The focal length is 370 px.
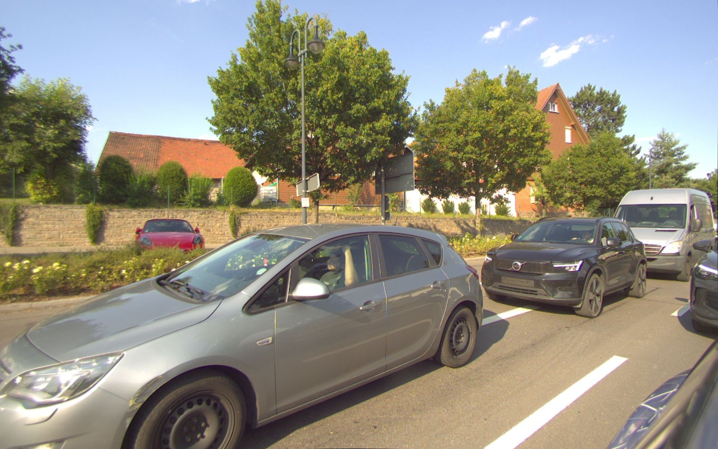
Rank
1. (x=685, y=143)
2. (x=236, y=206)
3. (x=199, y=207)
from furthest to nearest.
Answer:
(x=685, y=143), (x=236, y=206), (x=199, y=207)

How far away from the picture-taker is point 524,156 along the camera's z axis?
55.9ft

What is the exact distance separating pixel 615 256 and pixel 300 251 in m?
6.29

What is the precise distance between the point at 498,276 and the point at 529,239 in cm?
111

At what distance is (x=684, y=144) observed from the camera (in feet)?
134

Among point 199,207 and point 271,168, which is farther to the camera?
point 199,207

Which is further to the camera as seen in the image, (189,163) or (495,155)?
(189,163)

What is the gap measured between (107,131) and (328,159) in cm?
3760

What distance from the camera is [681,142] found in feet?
135

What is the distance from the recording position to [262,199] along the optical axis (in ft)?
84.1

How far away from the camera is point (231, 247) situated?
3641 millimetres

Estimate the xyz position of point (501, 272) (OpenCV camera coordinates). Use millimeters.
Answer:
(2534, 860, 6388)

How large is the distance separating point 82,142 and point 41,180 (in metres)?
3.05

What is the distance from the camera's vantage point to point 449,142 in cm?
1686

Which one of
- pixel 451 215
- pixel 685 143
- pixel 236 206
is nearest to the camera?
pixel 236 206

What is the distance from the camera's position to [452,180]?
700 inches

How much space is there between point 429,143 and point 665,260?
10701 mm

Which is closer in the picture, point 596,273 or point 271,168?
point 596,273

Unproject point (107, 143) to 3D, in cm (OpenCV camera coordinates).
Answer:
(-2495, -750, 3761)

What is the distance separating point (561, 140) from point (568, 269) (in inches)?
1425

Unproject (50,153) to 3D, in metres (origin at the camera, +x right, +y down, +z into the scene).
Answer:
(-15.06, -3.18, 18.39)

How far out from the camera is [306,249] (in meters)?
2.82

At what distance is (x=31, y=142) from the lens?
17.7 meters
